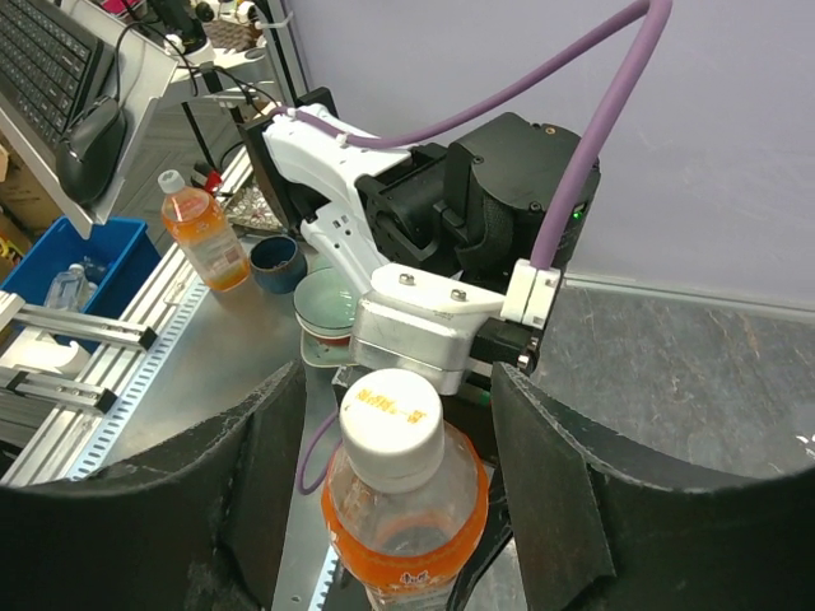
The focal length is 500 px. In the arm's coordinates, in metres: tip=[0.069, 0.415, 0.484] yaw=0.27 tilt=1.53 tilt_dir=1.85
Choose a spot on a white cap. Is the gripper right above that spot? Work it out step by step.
White cap: pixel (391, 420)
Spot straight below the gripper: (398, 375)
Offset right in the image ≈ -0.002 m
Offset up in the image ≈ -0.015 m
Image right, in the arm's axes = (cos(yaw), sin(yaw)) = (cos(0.27), sin(0.27)) = (0.964, 0.267)
Image up, in the arm's axes = (-sin(yaw), cos(yaw)) = (-0.267, 0.964)
Move = offset right · image right + offset up · image up = -0.002 · (0.964, 0.267) + (-0.015) · (-0.267, 0.964) = (0.002, -0.015) m
Goal = tip + move = (0.069, 0.415) + (0.002, -0.015) = (0.071, 0.400) m
Distance to move = √(0.002² + (-0.015)²) = 0.015 m
Lined up (within 0.02 m)? 0.015 < 0.02, so yes
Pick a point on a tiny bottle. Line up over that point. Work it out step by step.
Tiny bottle: pixel (405, 502)
Spot straight below the gripper: (398, 375)
Offset right in the image ≈ -0.001 m
Offset up in the image ≈ -0.029 m
Image right, in the arm's axes = (cos(yaw), sin(yaw)) = (cos(0.27), sin(0.27)) = (0.964, 0.267)
Image up, in the arm's axes = (-sin(yaw), cos(yaw)) = (-0.267, 0.964)
Move = offset right · image right + offset up · image up = -0.001 · (0.964, 0.267) + (-0.029) · (-0.267, 0.964) = (0.007, -0.028) m
Goal = tip + move = (0.069, 0.415) + (0.007, -0.028) = (0.076, 0.387) m
Distance to move = √(0.007² + (-0.028)²) = 0.029 m
Lined up to begin with (within 0.02 m)? 0.029 ≥ 0.02, so no
